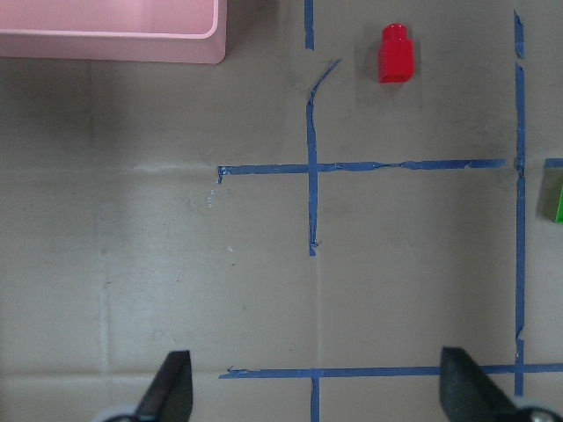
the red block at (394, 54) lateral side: right
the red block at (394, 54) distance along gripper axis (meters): 0.293
